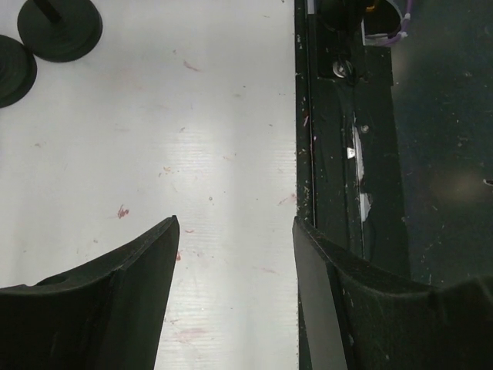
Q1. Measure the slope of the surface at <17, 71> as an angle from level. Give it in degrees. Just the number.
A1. 9

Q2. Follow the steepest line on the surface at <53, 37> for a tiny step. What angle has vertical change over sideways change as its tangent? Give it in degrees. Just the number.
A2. 6

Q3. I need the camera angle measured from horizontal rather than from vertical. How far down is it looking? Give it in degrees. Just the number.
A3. 78

